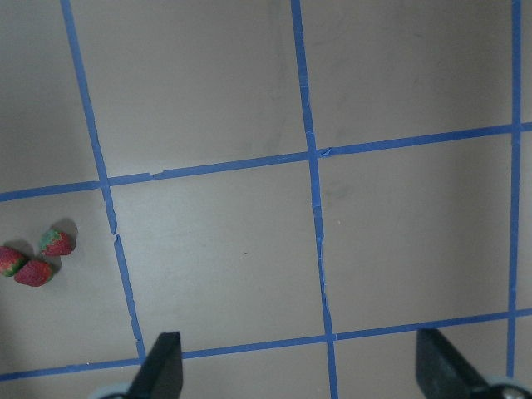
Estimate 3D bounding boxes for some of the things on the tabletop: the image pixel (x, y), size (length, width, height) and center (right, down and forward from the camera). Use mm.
1. red strawberry: [54, 242], [30, 29, 29], [-244, 48, 451] mm
2. red strawberry: [36, 273], [32, 30, 29], [-271, 86, 459] mm

